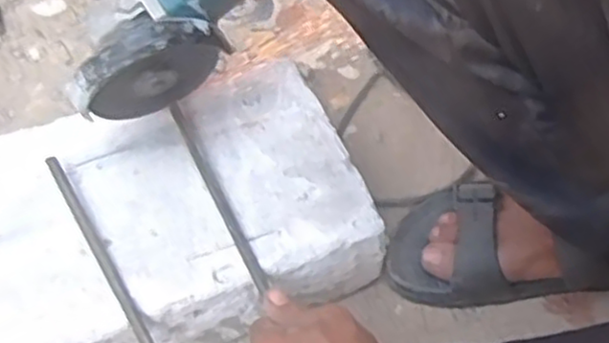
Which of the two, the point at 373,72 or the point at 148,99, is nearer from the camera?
the point at 148,99

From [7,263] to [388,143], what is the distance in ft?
1.130

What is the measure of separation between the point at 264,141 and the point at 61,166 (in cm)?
15.2

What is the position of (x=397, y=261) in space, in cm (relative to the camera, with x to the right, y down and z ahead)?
(8.2, 7.8, 60.6)

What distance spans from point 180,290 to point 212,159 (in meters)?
0.110

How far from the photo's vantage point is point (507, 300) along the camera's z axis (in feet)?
1.933

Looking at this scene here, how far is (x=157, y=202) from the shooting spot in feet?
1.835

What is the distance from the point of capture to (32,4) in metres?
0.834

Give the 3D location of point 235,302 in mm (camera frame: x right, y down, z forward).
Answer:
(-49, 98, 535)

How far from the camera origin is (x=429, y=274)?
596mm

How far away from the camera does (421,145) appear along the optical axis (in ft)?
2.259

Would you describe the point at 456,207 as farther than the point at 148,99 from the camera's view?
Yes

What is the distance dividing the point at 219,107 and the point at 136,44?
127mm

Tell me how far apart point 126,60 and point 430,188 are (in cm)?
30.5

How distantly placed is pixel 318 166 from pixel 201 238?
10.5 cm

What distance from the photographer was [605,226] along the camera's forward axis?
46.1 cm

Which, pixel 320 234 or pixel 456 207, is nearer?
pixel 320 234

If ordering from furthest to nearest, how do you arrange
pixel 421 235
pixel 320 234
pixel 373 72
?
pixel 373 72 > pixel 421 235 > pixel 320 234

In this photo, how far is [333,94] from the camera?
2.401ft

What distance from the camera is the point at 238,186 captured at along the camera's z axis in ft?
1.831

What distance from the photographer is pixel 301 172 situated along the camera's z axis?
56.2cm

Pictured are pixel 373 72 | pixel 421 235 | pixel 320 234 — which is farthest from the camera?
pixel 373 72

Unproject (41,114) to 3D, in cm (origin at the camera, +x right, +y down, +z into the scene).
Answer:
(-25.3, -5.4, 75.3)
